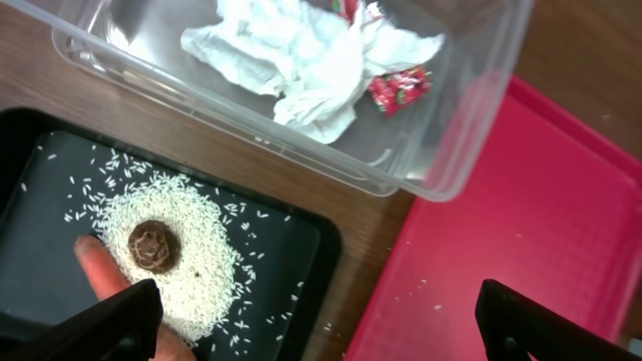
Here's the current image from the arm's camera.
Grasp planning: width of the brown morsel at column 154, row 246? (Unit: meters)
A grasp on the brown morsel at column 154, row 246 requires a jaw opening of about 0.043 m.
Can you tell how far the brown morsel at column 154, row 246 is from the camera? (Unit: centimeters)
The camera sees the brown morsel at column 154, row 246 at a depth of 25.0 cm.
